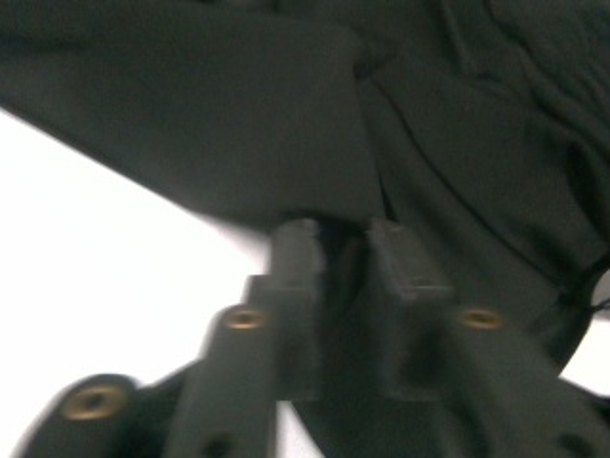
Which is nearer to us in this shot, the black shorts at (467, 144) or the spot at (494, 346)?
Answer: spot at (494, 346)
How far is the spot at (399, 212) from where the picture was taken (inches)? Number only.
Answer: 6.3
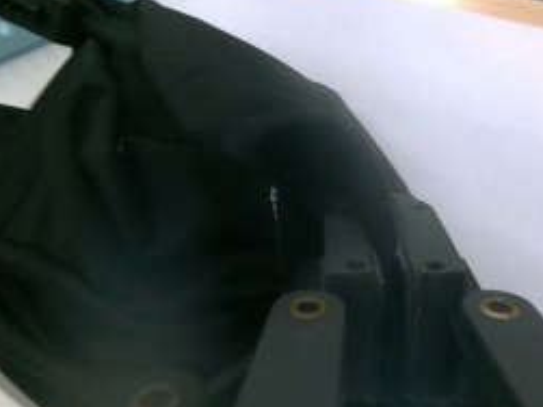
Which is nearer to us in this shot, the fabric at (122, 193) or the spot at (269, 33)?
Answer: fabric at (122, 193)
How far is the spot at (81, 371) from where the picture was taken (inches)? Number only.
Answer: 6.7
